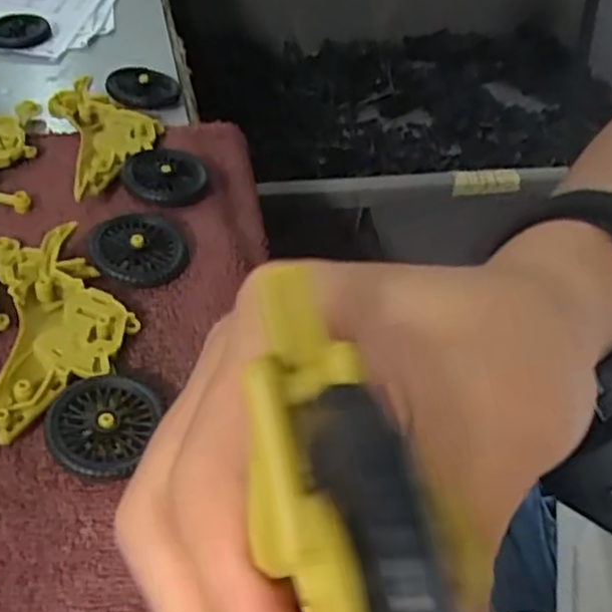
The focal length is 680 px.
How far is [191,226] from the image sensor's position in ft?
0.963

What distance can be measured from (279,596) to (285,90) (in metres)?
0.624

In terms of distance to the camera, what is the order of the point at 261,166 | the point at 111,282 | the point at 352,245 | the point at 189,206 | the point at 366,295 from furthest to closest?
the point at 261,166, the point at 352,245, the point at 189,206, the point at 111,282, the point at 366,295

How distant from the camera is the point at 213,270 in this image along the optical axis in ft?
0.902

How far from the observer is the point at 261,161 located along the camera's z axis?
23.61 inches

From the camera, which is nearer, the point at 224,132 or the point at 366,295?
the point at 366,295

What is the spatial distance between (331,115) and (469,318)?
0.559 metres

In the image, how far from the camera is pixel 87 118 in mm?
340

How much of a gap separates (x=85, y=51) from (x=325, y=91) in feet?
0.994

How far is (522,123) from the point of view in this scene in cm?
65.3

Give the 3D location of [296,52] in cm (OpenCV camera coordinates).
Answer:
(-1.2, -25.8, 72.4)

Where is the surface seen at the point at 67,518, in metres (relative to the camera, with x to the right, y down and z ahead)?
(-0.071, 0.064, 0.195)

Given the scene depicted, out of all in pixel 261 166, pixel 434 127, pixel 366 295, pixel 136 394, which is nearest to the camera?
pixel 366 295

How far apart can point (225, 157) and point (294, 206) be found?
110 mm

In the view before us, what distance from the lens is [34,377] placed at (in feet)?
0.742

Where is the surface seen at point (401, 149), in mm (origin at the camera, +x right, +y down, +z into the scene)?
(84, -138, 632)

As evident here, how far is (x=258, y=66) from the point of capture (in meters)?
0.687

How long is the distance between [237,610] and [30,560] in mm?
117

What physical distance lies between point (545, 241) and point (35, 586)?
0.178 meters

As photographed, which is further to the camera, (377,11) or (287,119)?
(377,11)

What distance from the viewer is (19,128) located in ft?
1.086

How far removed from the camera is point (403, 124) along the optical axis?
66.9 cm

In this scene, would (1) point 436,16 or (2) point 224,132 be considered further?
(1) point 436,16
